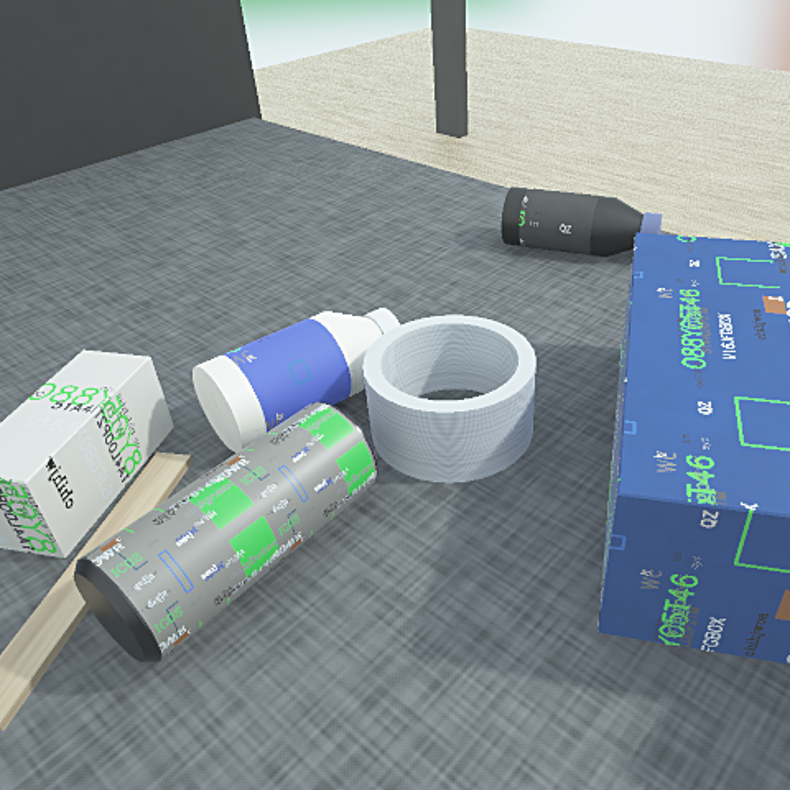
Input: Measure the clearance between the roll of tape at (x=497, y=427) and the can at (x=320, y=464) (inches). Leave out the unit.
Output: 0.8
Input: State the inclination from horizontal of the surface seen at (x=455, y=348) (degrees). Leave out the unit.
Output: 90
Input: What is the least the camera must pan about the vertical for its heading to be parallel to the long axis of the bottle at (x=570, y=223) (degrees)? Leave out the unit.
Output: 63
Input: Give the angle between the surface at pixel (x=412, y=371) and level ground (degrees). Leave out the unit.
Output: 90
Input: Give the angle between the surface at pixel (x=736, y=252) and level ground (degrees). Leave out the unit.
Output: 0
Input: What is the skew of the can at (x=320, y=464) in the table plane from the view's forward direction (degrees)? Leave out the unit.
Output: 45
